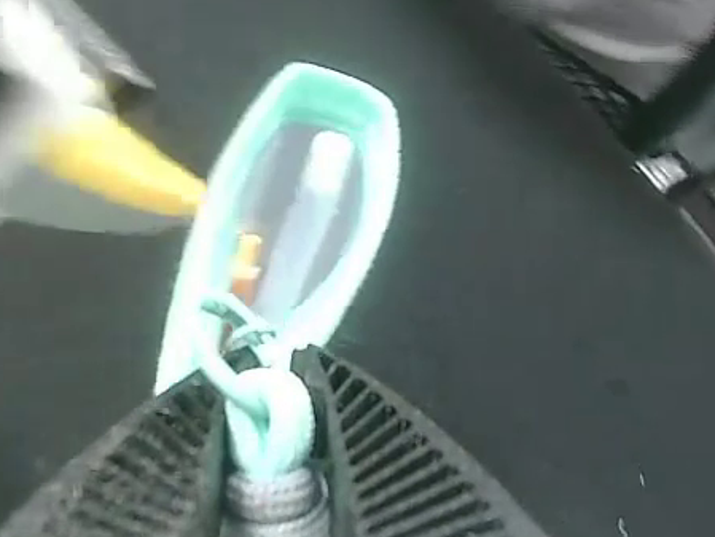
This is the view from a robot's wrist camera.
estimated 3D distance, point (x=261, y=19) to point (x=16, y=440) = 30.0 centimeters
true distance point (x=125, y=290) to point (x=677, y=486) = 32.2 centimeters
depth difference (point (x=261, y=19) farther than point (x=125, y=290)) = 11.2 centimeters
point (x=677, y=486) camera depth = 42.1 centimeters
distance from camera to point (x=531, y=252) = 46.2 centimeters
range point (x=140, y=66) to point (x=258, y=432) = 36.0 centimeters
camera depth of point (x=140, y=66) = 42.5 centimeters
